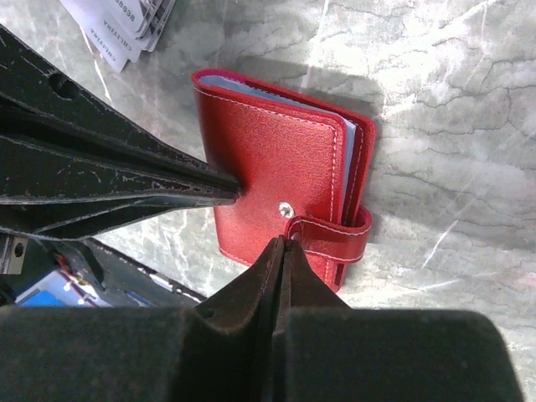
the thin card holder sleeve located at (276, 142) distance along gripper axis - 0.026 m
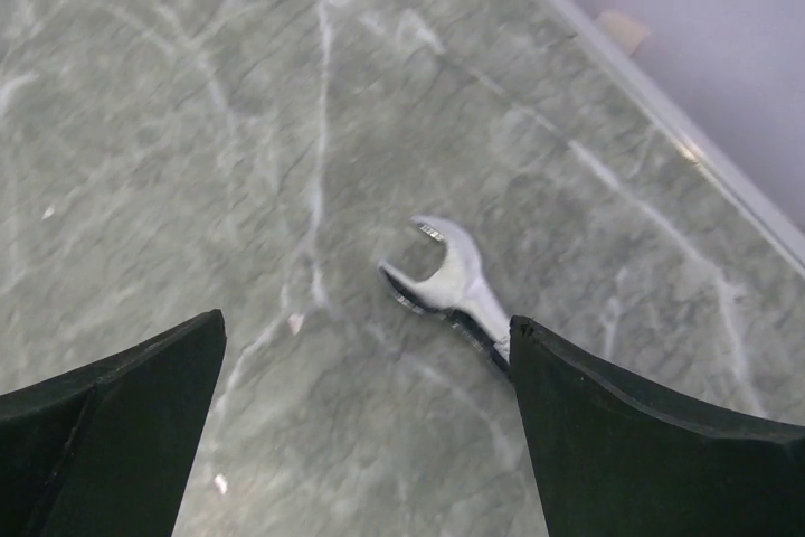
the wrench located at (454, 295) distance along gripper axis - 0.045 m
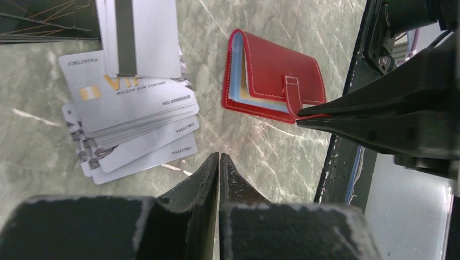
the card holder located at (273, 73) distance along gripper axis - 0.104 m
